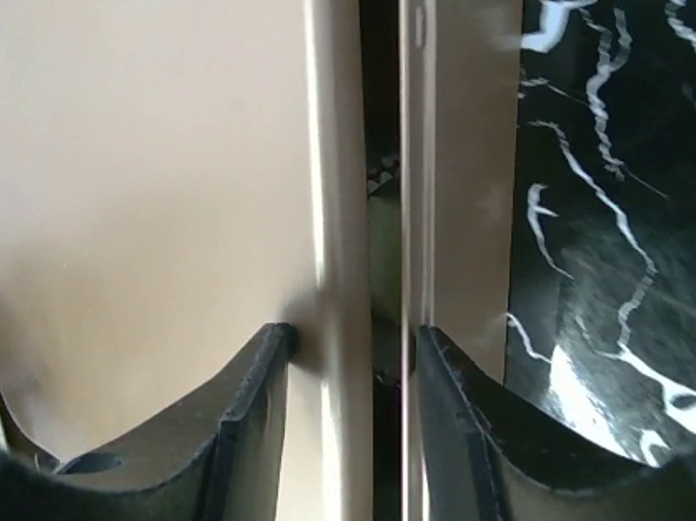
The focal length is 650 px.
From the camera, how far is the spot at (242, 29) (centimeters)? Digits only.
13.5
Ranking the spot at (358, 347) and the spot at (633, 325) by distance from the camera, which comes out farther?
spot at (633, 325)
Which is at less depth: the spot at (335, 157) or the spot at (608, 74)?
spot at (335, 157)
